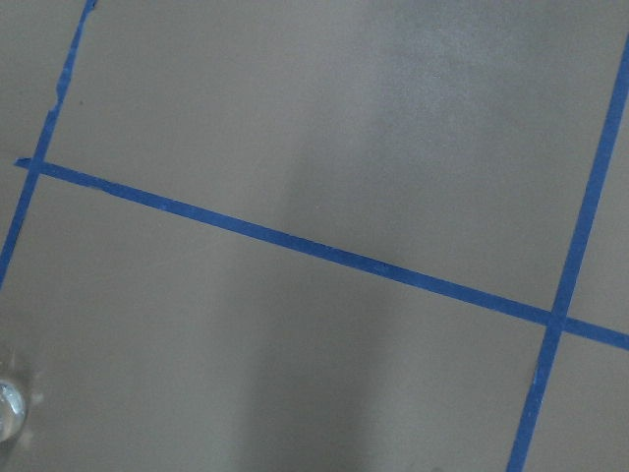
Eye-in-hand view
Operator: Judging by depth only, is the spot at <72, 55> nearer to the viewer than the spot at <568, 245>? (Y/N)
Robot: N
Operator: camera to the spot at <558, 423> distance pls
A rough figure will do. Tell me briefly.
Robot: It's about 12 inches away.
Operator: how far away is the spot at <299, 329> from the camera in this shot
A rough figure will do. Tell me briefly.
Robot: About 13 inches.
